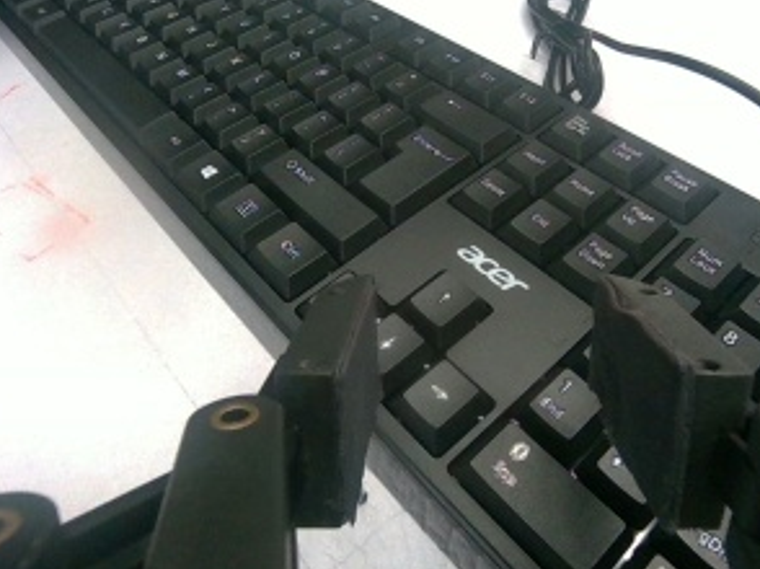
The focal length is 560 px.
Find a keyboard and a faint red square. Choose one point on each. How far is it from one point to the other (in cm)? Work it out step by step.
Keyboard: pixel (342, 148), depth: about 18.4 cm
Faint red square: pixel (24, 215), depth: about 20.2 cm
Offset across the image: about 12.0 cm
Depth offset = 20.2 - 18.4 = 1.8 cm
Straight-line distance = sqrt(offset across the image^2 + depth offset^2) = sqrt(12.0^2 + 1.8^2) = 12.1 cm
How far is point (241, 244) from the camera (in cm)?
16.4
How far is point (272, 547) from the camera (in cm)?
5.0
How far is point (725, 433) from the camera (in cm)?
7.0
